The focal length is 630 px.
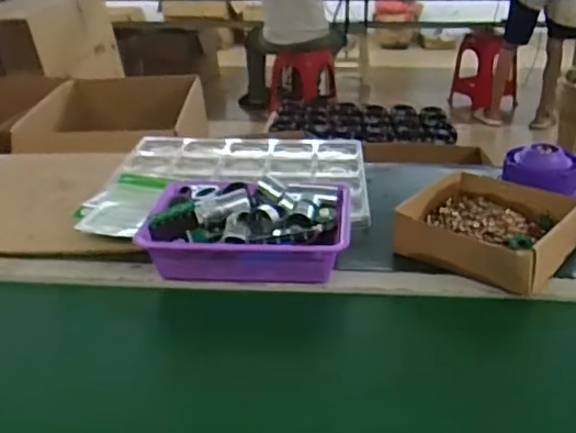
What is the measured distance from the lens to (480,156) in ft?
5.927

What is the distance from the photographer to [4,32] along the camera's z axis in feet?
7.005

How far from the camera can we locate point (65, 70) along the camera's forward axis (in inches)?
93.38

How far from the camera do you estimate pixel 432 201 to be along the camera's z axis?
3.067 ft

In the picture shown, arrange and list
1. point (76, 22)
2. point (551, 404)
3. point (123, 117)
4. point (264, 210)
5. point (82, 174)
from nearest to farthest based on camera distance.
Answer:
point (264, 210)
point (551, 404)
point (82, 174)
point (123, 117)
point (76, 22)

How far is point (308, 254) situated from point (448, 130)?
6.569ft

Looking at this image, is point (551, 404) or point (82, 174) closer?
point (551, 404)

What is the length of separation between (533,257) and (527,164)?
0.345 metres

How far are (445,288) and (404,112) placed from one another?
202.9 centimetres

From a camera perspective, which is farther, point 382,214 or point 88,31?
point 88,31

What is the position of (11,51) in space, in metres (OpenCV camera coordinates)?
(-0.935, -0.559, 2.188)

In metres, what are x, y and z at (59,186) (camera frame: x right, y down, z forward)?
(-0.393, -0.052, 1.110)

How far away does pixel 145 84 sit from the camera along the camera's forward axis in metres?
2.041

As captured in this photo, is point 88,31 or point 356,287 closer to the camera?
point 356,287

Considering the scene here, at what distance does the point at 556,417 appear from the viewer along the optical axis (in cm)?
91.6

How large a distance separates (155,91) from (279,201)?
131.3 cm

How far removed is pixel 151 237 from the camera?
836 millimetres

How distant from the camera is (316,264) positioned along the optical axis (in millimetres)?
805

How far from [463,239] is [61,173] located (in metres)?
0.731

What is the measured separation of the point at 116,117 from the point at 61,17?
0.644 meters

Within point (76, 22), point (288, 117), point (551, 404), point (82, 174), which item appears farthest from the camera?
point (288, 117)

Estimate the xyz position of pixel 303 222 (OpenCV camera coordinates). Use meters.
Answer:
(0.021, 0.008, 0.856)

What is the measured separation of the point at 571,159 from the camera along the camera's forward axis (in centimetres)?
104.0
